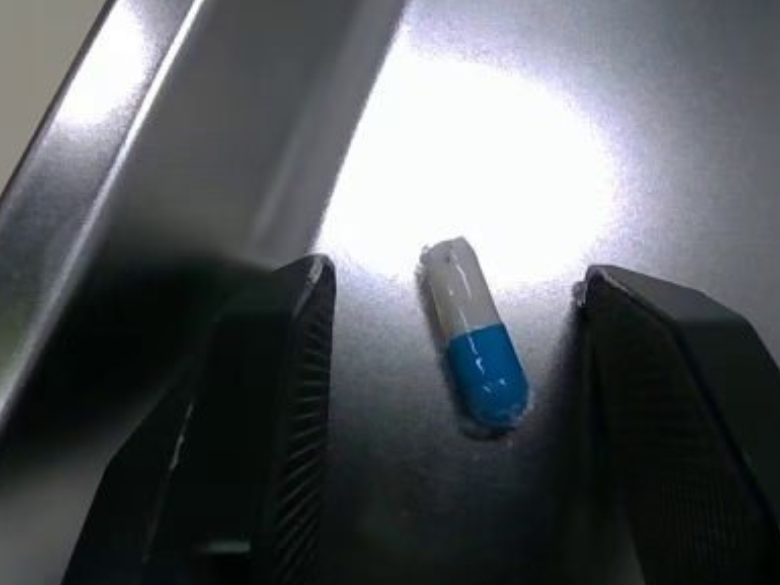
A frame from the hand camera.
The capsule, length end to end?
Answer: 2.6 centimeters
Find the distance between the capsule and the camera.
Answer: 9.9 centimeters
